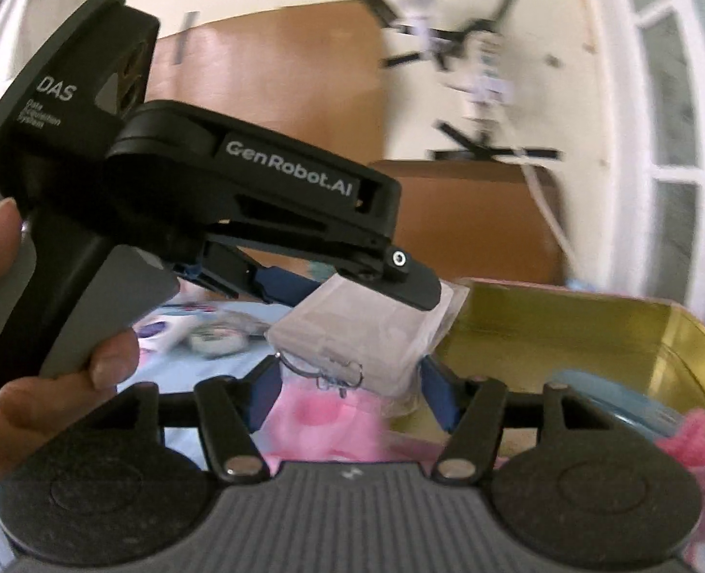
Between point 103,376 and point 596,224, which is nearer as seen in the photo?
point 103,376

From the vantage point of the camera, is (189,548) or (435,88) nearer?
(189,548)

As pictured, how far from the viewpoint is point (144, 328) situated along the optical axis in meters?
0.40

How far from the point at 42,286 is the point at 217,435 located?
0.266ft

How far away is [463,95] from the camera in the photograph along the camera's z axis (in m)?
0.51

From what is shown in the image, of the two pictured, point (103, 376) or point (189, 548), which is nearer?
point (189, 548)

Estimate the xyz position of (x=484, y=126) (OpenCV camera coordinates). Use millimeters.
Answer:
(214, -256, 516)

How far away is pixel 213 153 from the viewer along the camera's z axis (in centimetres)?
8.2

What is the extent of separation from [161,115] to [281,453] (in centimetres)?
21.8

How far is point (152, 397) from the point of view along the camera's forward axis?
77 millimetres

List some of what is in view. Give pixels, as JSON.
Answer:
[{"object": "small wire clip", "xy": [321, 376]}]

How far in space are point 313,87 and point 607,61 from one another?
0.52m

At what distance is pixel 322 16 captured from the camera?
1.622 ft

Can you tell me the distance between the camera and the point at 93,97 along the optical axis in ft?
0.26

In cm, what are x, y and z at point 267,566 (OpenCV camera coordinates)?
(-1.1, 3.7, 3.6)

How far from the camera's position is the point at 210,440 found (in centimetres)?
6.3

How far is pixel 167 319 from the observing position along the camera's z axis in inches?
16.24

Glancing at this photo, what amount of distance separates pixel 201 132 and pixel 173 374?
1.033 feet
